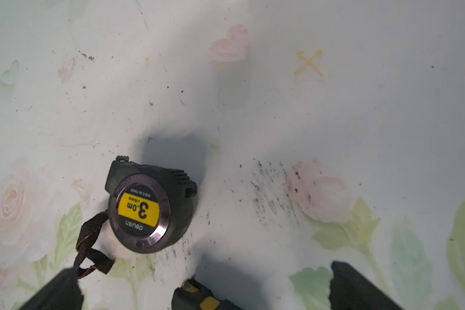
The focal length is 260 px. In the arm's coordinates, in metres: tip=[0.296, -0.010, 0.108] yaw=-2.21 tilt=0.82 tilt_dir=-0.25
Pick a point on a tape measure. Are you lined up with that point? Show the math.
Tape measure: pixel (153, 193)
Where the gripper would land if it went straight down: (253, 244)
Gap right in the picture ≈ -0.060 m
Gap up in the picture ≈ 0.032 m
Picture right, in the arm's axes = (cos(yaw), sin(yaw)) = (cos(-2.21), sin(-2.21)) = (-0.597, -0.803)
Picture up, in the arm's axes = (-sin(yaw), cos(yaw)) = (0.803, -0.597)
Move = gap right · picture right + gap up · picture up = -0.060 · (-0.597, -0.803) + 0.032 · (0.803, -0.597) = (0.062, 0.029) m
Target = tip + move = (0.296, -0.010) + (0.062, 0.029) = (0.358, 0.019) m
Length of the move = √(0.062² + 0.029²) = 0.068 m
Lined up (within 0.02 m)? 0.068 ≥ 0.02, so no
